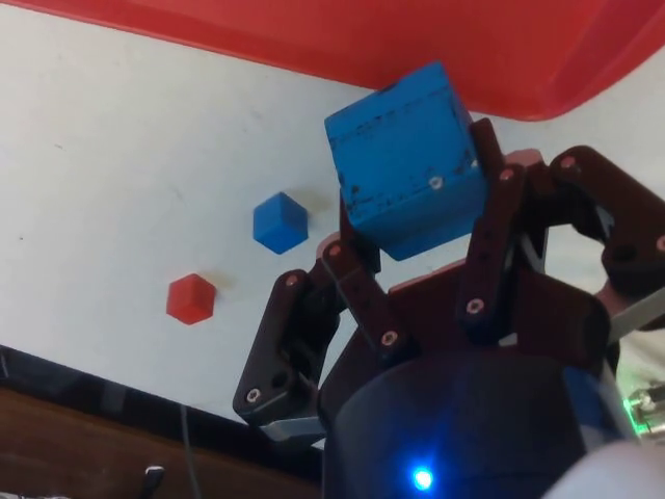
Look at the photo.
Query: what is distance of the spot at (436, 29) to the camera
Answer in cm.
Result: 35.4 centimeters
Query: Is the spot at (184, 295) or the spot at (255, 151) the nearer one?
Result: The spot at (255, 151)
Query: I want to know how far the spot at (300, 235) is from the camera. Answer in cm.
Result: 45.6 centimeters
